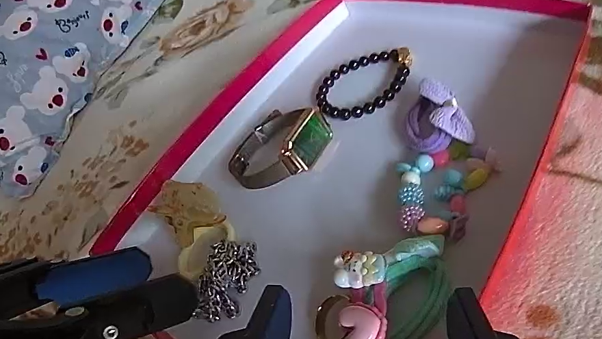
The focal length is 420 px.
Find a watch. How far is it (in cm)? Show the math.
Location: (308, 139)
Edges: (242, 184), (321, 113)
Size in the image = sqrt((321 - 242)**2 + (184 - 113)**2) = 106 px
True size ~ 6.3 cm
Depth = focal length * true size / size in the image = 420 * 6.3 / 106 = 25.0 cm
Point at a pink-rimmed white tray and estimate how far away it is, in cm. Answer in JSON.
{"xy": [509, 52], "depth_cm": 25.5}
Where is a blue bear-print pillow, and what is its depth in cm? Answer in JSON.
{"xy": [27, 64], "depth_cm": 43.2}
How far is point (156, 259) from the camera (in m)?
0.238
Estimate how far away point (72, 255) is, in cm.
31.2
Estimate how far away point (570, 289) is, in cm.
14.9
